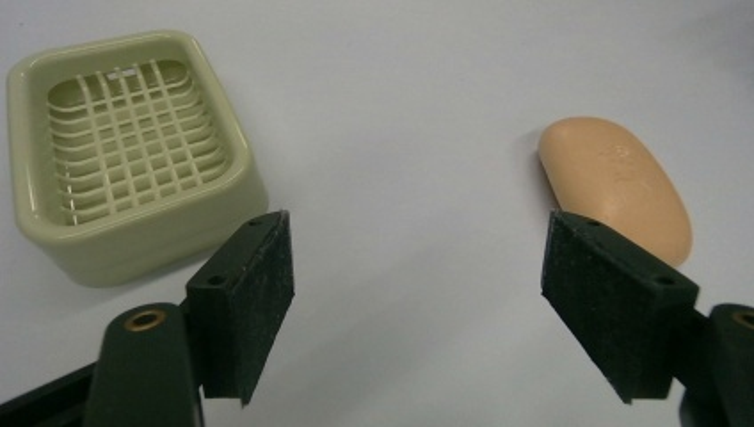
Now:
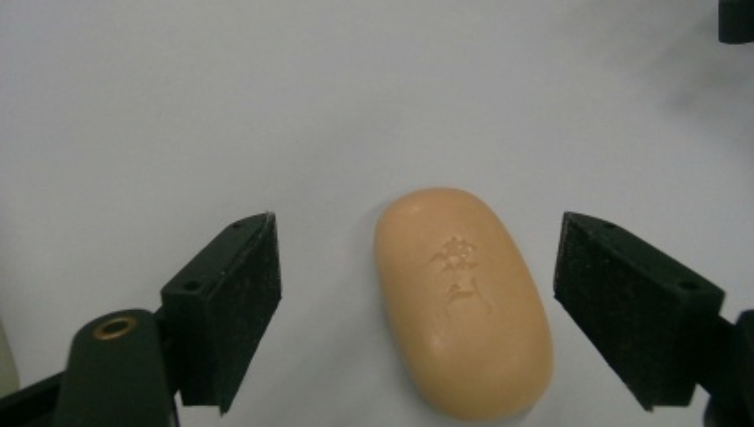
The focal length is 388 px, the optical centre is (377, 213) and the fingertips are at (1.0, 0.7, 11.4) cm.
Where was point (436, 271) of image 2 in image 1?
[603, 162]
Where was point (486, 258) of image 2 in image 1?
[639, 161]
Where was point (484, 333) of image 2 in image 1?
[643, 205]
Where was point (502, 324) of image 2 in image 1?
[656, 202]
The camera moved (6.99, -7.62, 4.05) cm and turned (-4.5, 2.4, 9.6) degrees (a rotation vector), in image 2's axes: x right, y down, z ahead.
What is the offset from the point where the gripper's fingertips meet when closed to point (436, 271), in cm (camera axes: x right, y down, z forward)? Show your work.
Match in image 1: (603, 162)
Lens distortion: small
Without the rotation = (603, 162) rotated by (4.5, -2.4, -9.6) degrees = (571, 97)
Shift in y = 97 - 271 = -174 px
Pixels from centre = 97 - 213 = -116 px
Depth = (focal length * move down - pixels from centre * move ahead) / shift = (388 * (-7.62) - (-116) * 4.05) / (-174) = (-2956.56 - (-469.8)) / (-174) = -2486.76 / (-174) = 14.3 cm
Right of the camera = (x - centre x) * depth / focal length = (436 - 377) * 14.3 / 388 = 2.2 cm
Down from the camera = (y - centre y) * depth / focal length = (271 - 213) * 14.3 / 388 = 2.1 cm
Offset = (right, down, depth) - fingertips = (2.2, 2.1, 14.3) - (1.0, 0.7, 11.4) = (1.2, 1.4, 2.9) cm
Between the fingers? no
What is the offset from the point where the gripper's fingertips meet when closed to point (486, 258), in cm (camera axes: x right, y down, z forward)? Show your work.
Match in image 1: (639, 161)
Lens distortion: small
Without the rotation = (639, 161) rotated by (4.5, -2.4, -9.6) degrees = (606, 90)
Shift in y = 90 - 258 = -168 px
Pixels from centre = 90 - 213 = -123 px
Depth = (focal length * move down - pixels from centre * move ahead) / shift = (388 * (-7.62) - (-123) * 4.05) / (-168) = (-2956.56 - (-498.15)) / (-168) = -2458.41 / (-168) = 14.6 cm
Right of the camera = (x - centre x) * depth / focal length = (486 - 377) * 14.6 / 388 = 4.1 cm
Down from the camera = (y - centre y) * depth / focal length = (258 - 213) * 14.6 / 388 = 1.7 cm
Offset = (right, down, depth) - fingertips = (4.1, 1.7, 14.6) - (1.0, 0.7, 11.4) = (3.1, 1.0, 3.2) cm
Between the fingers? no
